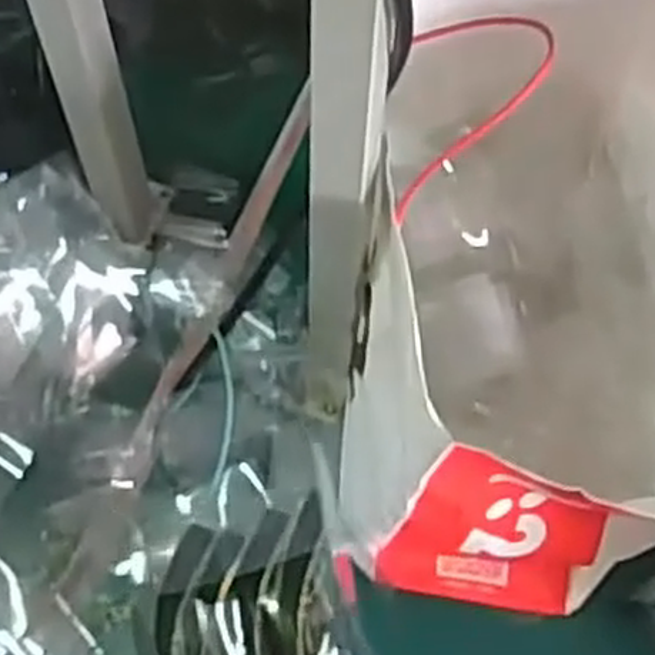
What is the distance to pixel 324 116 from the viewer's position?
0.499 m

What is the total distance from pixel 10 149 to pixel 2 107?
0.148ft

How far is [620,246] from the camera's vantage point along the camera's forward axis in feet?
2.427

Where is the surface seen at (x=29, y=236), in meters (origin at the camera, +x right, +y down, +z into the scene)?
(-0.220, -0.070, 0.782)

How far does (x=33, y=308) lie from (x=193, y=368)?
0.117 m

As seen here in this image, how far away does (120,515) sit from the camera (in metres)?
0.722

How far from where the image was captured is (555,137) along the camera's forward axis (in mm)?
729

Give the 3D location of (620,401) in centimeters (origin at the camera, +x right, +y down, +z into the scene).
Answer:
(20.3, 5.0, 72.2)

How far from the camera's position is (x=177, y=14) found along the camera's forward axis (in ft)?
3.002

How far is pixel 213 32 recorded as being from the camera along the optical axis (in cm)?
91.9

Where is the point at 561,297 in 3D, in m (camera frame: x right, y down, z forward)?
(0.164, -0.022, 0.725)

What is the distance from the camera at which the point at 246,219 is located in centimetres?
83.3

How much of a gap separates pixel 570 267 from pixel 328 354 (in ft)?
0.592

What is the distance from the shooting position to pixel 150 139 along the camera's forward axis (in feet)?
3.085

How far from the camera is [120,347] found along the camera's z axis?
74.5 cm
